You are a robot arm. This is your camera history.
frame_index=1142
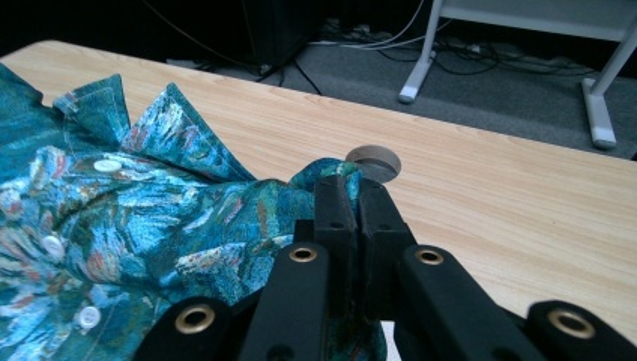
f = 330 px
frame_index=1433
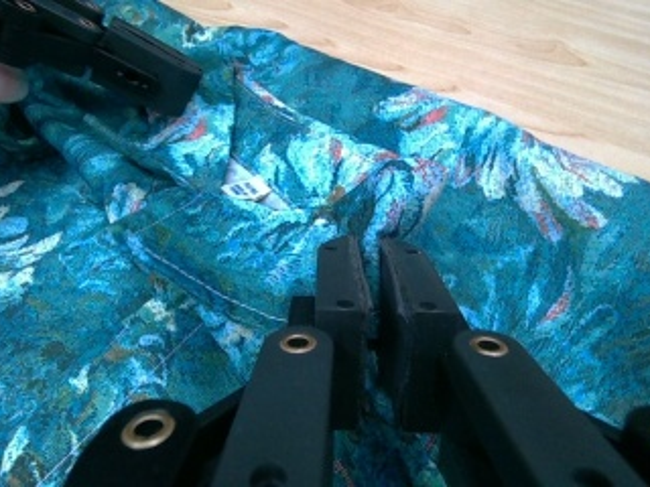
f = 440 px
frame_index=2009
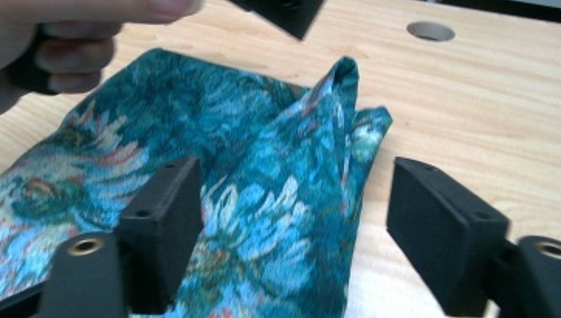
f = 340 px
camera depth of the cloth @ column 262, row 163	18.8 centimeters.
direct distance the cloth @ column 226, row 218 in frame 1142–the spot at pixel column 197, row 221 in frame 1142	1.3 centimeters.
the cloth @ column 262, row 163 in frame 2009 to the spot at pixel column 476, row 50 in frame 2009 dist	28.0 centimeters.
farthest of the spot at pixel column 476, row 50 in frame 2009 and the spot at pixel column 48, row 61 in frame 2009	The spot at pixel column 476, row 50 in frame 2009.
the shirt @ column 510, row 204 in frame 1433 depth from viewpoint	16.0 centimeters.
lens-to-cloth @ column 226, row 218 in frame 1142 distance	12.6 centimeters.
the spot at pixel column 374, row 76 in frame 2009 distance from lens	30.4 centimeters.
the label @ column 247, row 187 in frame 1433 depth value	16.4 centimeters.
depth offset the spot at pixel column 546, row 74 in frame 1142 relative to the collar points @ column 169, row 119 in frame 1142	137.2 centimeters.
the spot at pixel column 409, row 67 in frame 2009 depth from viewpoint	31.7 centimeters.
